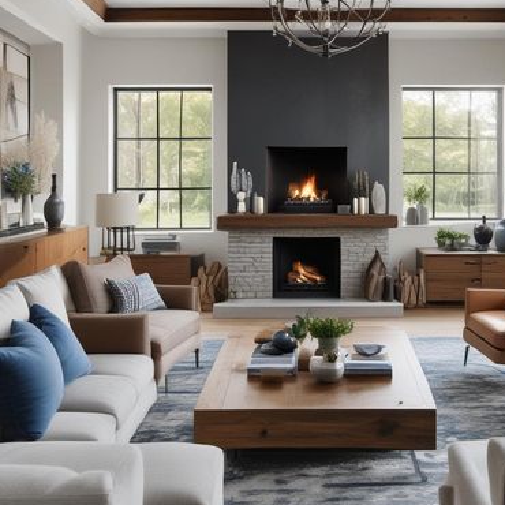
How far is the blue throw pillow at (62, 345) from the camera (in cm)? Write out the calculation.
Edges: (36, 303), (78, 378)
True size ≈ 39.1 cm
Size in pixels = √((78 - 36)² + (378 - 303)²) = 86 px
Focal length ≈ 770 px
Depth = focal length · true size / size in pixels = 770 · 39.1 / 86 = 350.1 cm
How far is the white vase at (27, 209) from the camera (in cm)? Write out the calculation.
Edges: (27, 194), (27, 225)
True size ≈ 24.5 cm
Size in pixels = 225 - 194 = 31 px
Depth = focal length · true size / size in pixels = 770 · 24.5 / 31 = 608.5 cm
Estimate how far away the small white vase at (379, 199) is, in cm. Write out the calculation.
Edges: (377, 181), (377, 214)
True size ≈ 34.9 cm
Size in pixels = 214 - 181 = 33 px
Depth = focal length · true size / size in pixels = 770 · 34.9 / 33 = 814.3 cm
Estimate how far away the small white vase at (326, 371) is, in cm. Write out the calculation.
Edges: (309, 369), (344, 369)
True size ≈ 17.1 cm
Size in pixels = 344 - 309 = 35 px
Depth = focal length · true size / size in pixels = 770 · 17.1 / 35 = 376.2 cm
